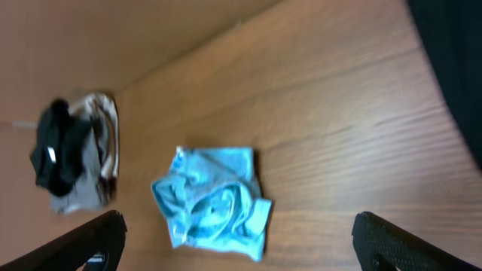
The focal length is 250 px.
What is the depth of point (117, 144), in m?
0.700
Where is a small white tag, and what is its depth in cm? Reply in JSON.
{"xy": [49, 147], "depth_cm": 57.4}
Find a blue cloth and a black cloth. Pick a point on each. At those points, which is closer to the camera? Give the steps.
Blue cloth: pixel (215, 209), depth ≈ 43.5 cm
Black cloth: pixel (62, 130), depth ≈ 59.2 cm
Depths: 43.5 < 59.2
Closer to the camera: blue cloth
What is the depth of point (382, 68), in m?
0.349
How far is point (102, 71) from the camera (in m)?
0.613
